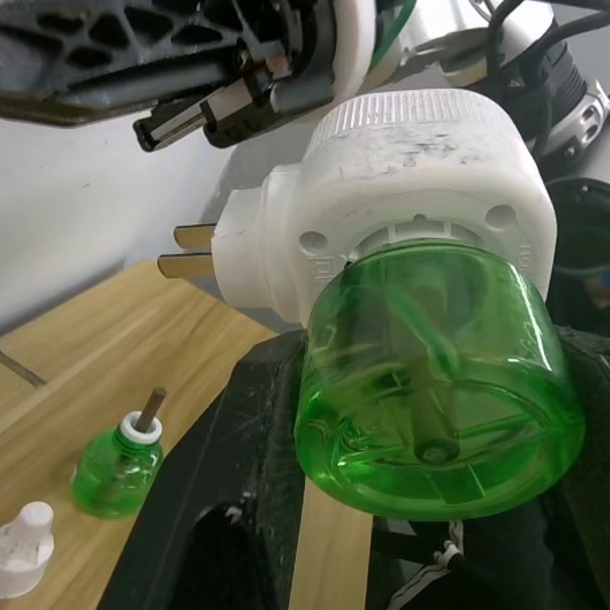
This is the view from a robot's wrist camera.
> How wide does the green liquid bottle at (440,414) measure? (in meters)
0.038 m.
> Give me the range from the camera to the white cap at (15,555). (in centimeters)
22.9 cm.
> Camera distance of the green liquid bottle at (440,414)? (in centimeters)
7.4 cm.
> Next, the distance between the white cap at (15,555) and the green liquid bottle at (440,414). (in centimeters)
24.5 cm.
